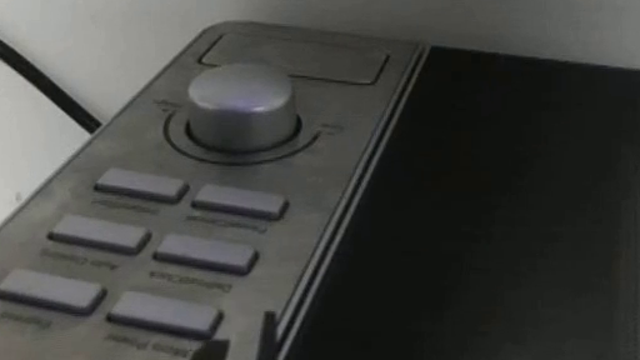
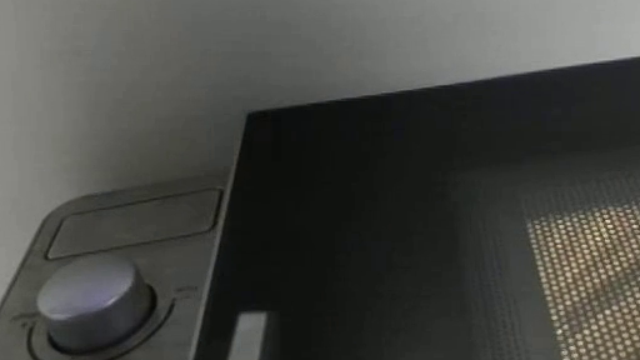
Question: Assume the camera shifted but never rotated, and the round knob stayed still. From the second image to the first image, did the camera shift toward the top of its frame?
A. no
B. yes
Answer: A

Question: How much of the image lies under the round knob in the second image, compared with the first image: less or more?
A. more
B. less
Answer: B

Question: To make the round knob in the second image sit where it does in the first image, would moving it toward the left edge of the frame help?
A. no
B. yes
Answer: A

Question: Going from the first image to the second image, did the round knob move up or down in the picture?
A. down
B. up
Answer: A

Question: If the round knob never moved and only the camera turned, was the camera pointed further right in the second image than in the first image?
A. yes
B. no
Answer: A

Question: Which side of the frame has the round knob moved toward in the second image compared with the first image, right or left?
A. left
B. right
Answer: A

